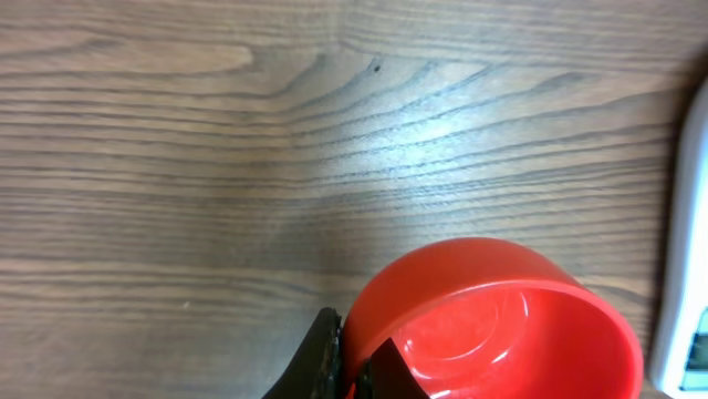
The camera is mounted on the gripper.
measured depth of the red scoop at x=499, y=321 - 0.100 meters.
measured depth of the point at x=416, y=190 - 0.204 meters.
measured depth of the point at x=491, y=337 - 0.102 meters.
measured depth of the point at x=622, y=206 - 0.210 meters.
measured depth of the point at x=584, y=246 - 0.212 meters.
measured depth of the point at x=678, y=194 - 0.201 meters.
